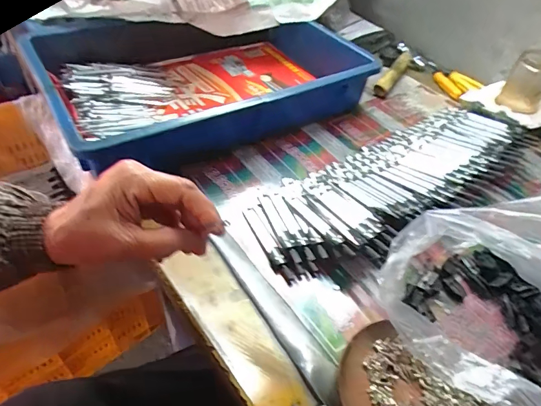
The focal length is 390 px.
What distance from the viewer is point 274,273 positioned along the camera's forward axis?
0.384 meters

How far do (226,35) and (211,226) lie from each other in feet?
1.436

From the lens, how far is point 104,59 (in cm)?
60.1

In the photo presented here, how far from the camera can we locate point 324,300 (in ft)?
1.200

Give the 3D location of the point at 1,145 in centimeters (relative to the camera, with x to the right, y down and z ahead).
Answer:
(-52.8, -11.3, 76.1)

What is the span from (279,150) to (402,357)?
291mm

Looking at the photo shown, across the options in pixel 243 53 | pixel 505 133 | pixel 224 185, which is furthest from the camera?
pixel 243 53

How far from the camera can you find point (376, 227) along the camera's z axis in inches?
15.14

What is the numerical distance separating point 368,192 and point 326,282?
11.6 centimetres

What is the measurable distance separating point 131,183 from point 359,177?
27.7 cm

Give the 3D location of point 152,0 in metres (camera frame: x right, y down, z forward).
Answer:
(-0.164, -0.279, 0.536)

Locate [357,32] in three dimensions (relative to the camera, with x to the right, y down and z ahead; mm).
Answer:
(169, -333, 756)

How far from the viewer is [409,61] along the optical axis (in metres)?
0.683

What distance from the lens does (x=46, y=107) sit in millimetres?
747

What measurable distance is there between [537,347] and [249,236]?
281mm

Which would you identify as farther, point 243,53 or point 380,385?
point 243,53

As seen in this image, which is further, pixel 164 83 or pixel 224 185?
pixel 164 83

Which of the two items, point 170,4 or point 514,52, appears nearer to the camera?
point 170,4

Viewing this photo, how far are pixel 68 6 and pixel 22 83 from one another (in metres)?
0.275

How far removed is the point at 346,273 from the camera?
396mm

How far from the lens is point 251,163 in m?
0.498

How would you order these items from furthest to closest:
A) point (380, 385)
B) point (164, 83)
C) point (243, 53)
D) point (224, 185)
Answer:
point (243, 53), point (164, 83), point (224, 185), point (380, 385)

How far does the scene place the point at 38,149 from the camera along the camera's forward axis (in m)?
0.781
